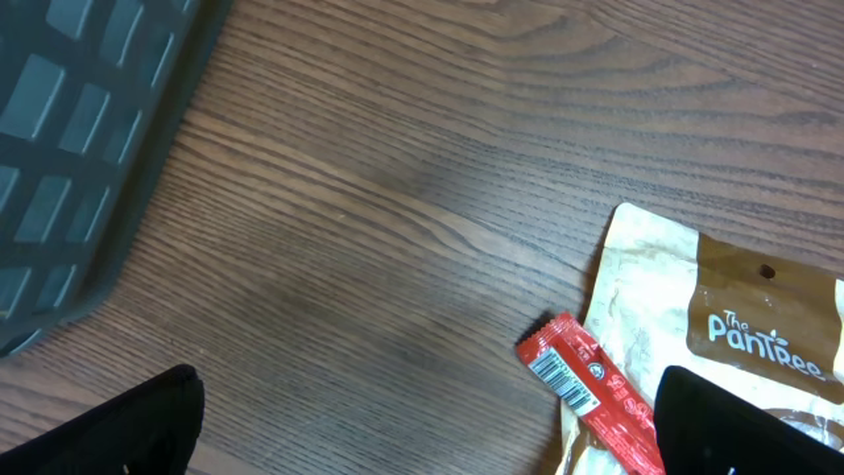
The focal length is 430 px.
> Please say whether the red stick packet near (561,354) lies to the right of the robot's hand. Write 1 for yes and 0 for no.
1
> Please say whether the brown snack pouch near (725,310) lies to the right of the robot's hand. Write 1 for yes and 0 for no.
1
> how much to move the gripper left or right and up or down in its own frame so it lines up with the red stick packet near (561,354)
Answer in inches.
right: 2.6; down: 2.7
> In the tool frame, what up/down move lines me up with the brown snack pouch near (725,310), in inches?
down: 1.8
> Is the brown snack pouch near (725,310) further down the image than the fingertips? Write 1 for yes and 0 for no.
0
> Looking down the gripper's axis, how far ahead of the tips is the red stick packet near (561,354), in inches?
3.5
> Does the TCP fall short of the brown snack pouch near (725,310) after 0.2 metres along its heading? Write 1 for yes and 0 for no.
0
